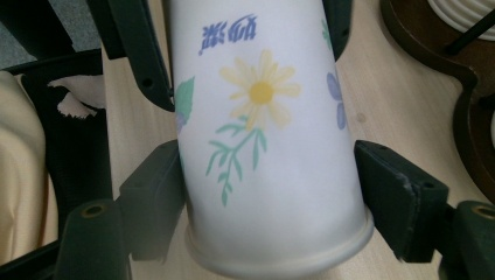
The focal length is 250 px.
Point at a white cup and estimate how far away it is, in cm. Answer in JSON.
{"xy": [280, 219], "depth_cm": 5.5}
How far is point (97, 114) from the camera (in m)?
0.233
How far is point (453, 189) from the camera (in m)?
0.140
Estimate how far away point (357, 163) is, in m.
0.083
